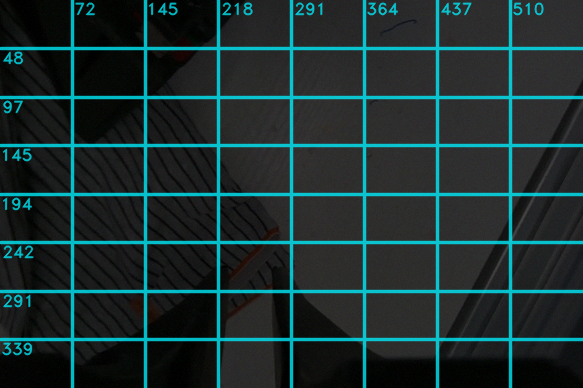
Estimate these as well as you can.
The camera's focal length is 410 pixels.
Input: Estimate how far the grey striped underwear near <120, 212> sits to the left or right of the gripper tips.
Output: left: 7.0 cm
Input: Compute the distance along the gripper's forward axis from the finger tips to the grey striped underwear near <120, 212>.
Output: roughly 5.7 cm
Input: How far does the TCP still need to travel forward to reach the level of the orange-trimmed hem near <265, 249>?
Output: roughly 5.3 cm
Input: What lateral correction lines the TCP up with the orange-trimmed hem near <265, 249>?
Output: right: 0.4 cm
